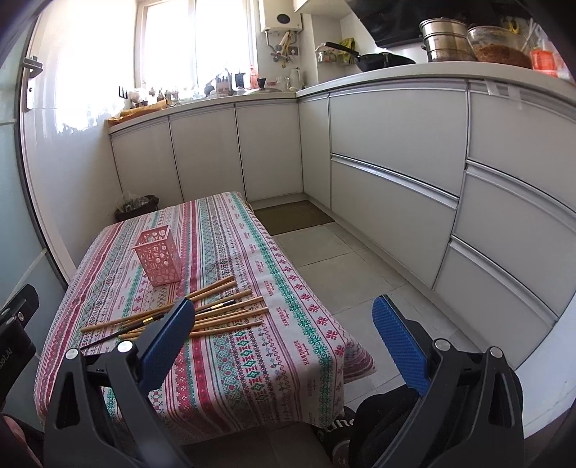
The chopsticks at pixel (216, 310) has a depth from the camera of 331 mm.
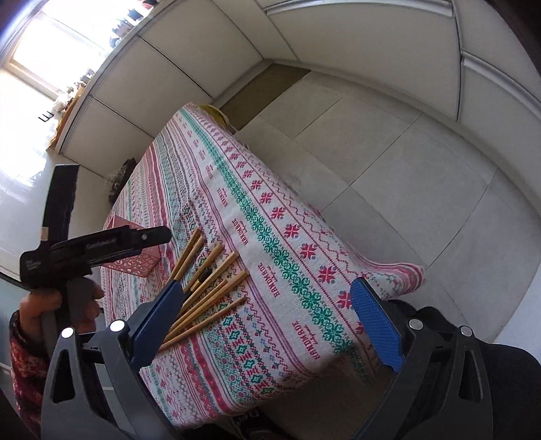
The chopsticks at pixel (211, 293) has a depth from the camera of 234 mm.
